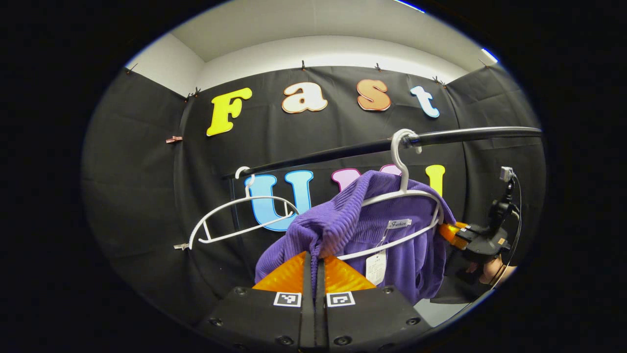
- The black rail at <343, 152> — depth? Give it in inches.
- Maybe 8.6 inches.
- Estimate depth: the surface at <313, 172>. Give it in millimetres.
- Maybe 689 millimetres.
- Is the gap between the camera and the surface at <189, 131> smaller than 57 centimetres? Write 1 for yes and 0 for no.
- 0
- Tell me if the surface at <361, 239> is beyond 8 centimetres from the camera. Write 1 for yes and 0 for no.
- 1
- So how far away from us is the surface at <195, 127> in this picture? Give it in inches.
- I'd estimate 28.4 inches.
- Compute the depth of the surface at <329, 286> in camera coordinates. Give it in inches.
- 3.1 inches.
